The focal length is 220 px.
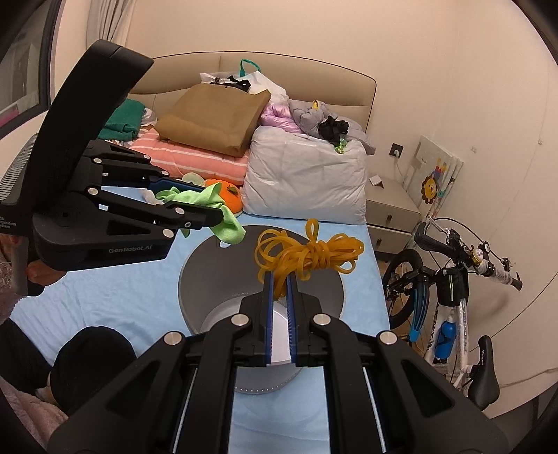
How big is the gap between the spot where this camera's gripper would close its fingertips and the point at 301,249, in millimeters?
25

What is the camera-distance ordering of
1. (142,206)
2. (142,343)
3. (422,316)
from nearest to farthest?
(142,206), (142,343), (422,316)

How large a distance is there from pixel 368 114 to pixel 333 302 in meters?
1.13

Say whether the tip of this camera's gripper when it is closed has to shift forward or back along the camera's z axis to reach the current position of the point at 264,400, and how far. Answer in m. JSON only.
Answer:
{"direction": "forward", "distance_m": 0.211}

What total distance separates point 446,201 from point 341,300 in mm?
1187

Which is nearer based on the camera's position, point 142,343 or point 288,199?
point 142,343

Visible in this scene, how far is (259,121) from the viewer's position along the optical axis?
0.78 metres

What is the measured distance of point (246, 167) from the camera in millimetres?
774

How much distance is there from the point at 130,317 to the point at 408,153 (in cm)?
167.9

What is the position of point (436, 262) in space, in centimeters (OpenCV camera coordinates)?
(92.9, 21.9, 100.4)

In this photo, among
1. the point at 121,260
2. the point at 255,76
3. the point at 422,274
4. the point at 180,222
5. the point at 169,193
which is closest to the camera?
the point at 121,260

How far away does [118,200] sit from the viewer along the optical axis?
3.82 inches

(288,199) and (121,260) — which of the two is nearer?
(121,260)

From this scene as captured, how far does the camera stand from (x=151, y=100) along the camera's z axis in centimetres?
103.9

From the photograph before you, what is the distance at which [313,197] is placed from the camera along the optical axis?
0.75 m

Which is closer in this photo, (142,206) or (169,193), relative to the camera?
(142,206)

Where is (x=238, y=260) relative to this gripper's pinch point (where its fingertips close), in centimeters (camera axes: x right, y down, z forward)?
(-7.2, 2.6, 24.2)

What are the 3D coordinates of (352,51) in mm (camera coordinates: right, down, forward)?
(408, -965, 853)

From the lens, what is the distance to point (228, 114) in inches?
29.52

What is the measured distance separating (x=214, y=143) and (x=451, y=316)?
107.1 centimetres

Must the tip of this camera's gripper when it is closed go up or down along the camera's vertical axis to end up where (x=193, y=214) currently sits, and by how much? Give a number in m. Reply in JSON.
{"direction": "up", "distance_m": 0.044}

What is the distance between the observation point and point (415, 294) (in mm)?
721

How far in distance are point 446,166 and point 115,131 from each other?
177.7 cm

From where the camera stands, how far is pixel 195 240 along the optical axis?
0.67m

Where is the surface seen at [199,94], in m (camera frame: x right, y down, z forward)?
(-0.354, -0.581, 0.785)

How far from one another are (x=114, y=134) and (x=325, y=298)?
3.893 ft

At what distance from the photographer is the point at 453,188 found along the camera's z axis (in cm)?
92.7
